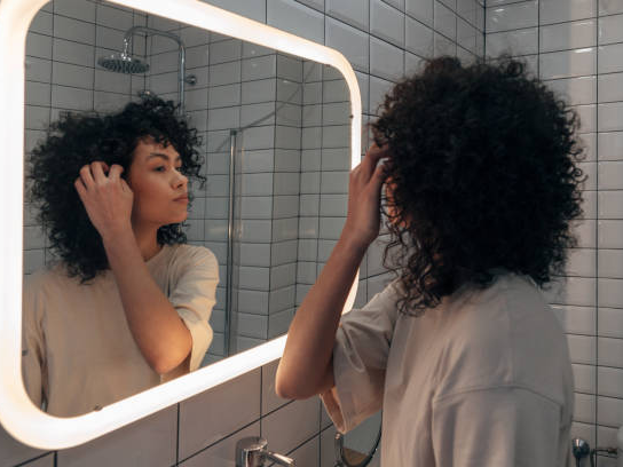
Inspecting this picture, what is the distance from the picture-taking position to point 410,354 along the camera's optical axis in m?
0.75

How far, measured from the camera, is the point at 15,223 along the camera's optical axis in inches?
24.7

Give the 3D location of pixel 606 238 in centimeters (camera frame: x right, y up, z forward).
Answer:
(110, -2, 190)

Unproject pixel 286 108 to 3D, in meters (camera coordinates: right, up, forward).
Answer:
(-0.05, 0.28, 1.14)

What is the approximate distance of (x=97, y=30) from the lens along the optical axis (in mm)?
722

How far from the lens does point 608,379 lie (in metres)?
1.91

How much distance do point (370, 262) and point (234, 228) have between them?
584mm

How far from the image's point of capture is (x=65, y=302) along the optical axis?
2.34ft

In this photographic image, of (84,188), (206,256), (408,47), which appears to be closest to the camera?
(84,188)

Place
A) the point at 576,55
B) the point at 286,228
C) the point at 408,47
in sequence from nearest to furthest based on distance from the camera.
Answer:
the point at 286,228
the point at 408,47
the point at 576,55

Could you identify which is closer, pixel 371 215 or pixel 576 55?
pixel 371 215

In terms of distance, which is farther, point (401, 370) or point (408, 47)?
point (408, 47)

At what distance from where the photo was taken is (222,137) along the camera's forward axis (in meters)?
0.96

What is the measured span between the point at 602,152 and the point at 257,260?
1.51 metres

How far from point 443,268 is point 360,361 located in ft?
0.74

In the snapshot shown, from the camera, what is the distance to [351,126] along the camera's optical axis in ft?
4.34

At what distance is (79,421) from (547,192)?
70 cm

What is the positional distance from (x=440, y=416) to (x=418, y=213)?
0.26 meters

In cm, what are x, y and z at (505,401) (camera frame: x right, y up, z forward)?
(22, -19, 58)

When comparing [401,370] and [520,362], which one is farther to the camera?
[401,370]

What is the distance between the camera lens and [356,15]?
132cm

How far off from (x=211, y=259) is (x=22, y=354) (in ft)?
1.21

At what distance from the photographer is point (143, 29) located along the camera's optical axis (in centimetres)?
78
